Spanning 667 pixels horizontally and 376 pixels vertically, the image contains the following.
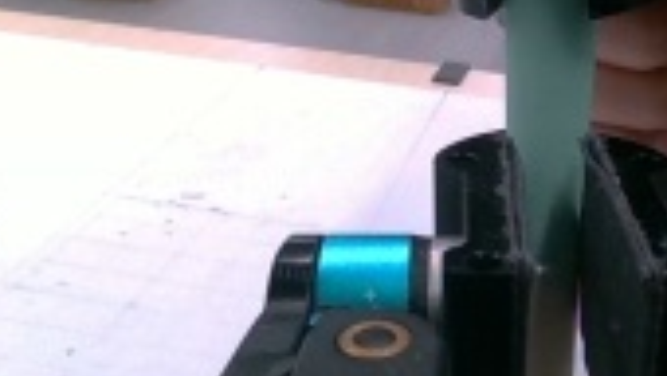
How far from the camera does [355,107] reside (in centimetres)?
52.6

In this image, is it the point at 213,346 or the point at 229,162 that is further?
the point at 229,162

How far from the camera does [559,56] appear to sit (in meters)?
0.098

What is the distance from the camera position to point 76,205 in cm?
41.3

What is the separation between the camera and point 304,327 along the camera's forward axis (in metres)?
0.084

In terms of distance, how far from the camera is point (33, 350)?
1.045 feet

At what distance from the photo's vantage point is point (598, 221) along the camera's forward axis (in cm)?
9.1

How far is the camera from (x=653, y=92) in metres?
0.201

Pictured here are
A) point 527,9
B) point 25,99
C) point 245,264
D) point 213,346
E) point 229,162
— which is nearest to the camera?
point 527,9

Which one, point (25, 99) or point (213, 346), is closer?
point (213, 346)

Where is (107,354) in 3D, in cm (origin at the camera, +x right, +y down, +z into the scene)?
(-7.7, 5.8, 31.6)

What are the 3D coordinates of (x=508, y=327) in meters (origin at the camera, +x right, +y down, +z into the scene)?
(0.016, 0.013, 0.077)

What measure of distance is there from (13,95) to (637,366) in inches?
20.02

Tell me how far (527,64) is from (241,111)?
1.387ft

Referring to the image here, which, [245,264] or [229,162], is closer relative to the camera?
[245,264]

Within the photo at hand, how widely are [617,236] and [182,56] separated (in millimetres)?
544

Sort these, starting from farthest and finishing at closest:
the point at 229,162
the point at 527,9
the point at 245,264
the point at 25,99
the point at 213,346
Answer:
the point at 25,99 → the point at 229,162 → the point at 245,264 → the point at 213,346 → the point at 527,9

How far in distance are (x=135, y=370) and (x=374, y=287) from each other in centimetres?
24.0

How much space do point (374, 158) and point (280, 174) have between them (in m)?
0.054

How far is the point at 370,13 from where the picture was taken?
290.4cm

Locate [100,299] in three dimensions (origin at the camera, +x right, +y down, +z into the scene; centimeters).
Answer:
(-8.8, 4.3, 34.5)

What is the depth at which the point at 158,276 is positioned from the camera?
14.16 inches

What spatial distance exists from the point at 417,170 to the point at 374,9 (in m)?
2.598
